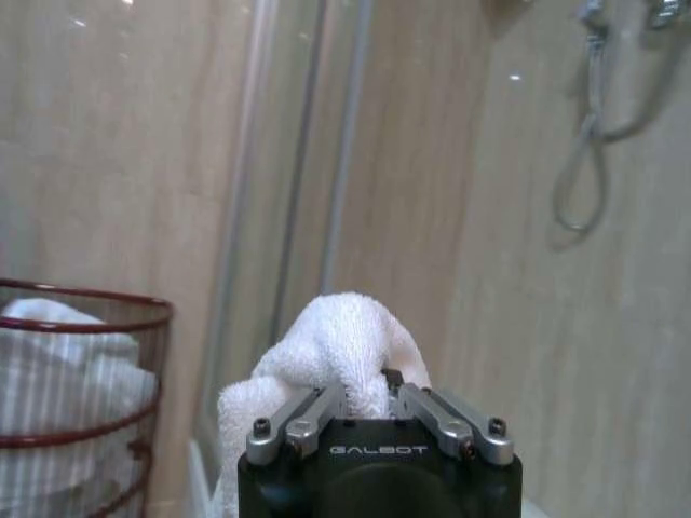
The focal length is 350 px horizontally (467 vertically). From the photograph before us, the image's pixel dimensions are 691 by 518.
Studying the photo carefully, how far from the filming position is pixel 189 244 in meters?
0.87

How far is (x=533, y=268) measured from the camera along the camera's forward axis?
3.516 ft

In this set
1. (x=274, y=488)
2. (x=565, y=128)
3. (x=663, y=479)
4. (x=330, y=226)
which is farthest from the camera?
(x=565, y=128)

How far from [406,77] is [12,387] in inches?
44.55

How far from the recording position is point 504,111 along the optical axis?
1.23 meters

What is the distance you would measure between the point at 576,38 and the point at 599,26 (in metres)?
0.07

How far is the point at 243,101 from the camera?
888 mm

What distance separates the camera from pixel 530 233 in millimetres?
1097

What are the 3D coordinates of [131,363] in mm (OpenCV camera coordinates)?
(-448, 155, 697)

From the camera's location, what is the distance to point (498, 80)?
50.15 inches

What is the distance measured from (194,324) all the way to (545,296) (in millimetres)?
995

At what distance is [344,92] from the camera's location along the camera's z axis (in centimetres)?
52.4

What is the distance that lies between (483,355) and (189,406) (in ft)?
2.99

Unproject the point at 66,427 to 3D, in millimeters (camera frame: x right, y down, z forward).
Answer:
(-497, 218, 595)

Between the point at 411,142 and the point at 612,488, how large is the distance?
2.983 feet

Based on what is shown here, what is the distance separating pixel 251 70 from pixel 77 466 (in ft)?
2.42

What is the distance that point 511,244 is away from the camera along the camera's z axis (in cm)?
114.5

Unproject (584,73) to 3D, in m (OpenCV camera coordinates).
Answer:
(0.692, -0.419, 1.027)

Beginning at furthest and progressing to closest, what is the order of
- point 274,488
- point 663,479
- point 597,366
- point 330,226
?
point 597,366 → point 663,479 → point 330,226 → point 274,488

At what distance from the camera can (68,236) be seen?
0.74m

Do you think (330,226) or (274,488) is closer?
(274,488)

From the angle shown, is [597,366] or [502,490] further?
[597,366]

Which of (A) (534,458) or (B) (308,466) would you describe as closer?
(B) (308,466)
